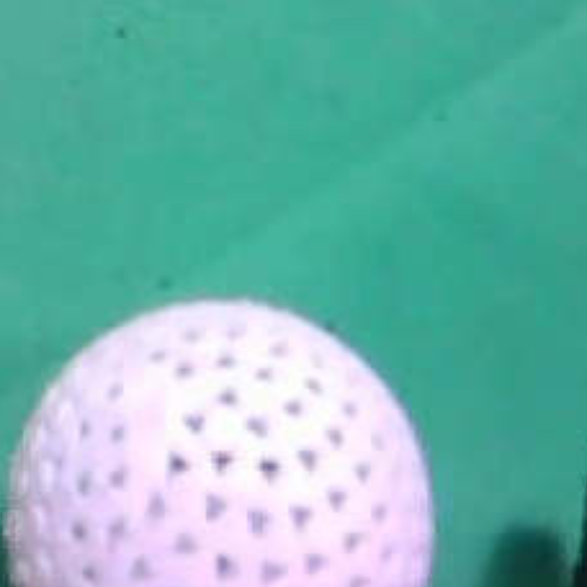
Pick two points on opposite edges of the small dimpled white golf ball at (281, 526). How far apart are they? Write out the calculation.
True span ≈ 3.9 cm
Endpoints: (6, 526), (431, 526)
Span in the image = 431 − 6 = 425 px
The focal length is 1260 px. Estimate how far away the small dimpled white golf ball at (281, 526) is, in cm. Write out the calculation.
Distance = focal length × true span / span in the image = 1260 × 3.9 / 425 = 11.6 cm
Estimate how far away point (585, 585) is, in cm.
11.7
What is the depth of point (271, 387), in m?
0.112
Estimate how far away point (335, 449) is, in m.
0.112
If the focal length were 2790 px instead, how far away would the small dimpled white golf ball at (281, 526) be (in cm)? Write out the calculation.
Distance = focal length × true span / span in the image = 2790 × 3.9 / 425 = 25.6 cm
